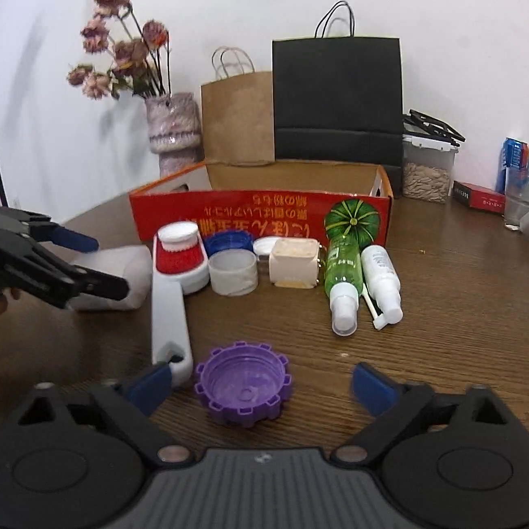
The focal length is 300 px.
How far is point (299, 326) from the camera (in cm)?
22.9
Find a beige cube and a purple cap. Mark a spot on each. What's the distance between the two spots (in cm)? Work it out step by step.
Beige cube: at (294, 262), depth ≈ 25.9 cm
Purple cap: at (242, 390), depth ≈ 16.7 cm
Offset across the image ≈ 9.0 cm
Depth offset = 25.9 - 16.7 = 9.2 cm
Total distance = sqrt(offset across the image^2 + depth offset^2) = sqrt(9.0^2 + 9.2^2) = 12.9 cm
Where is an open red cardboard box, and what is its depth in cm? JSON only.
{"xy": [263, 212], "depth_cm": 32.0}
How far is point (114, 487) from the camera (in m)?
0.042
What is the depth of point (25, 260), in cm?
14.0
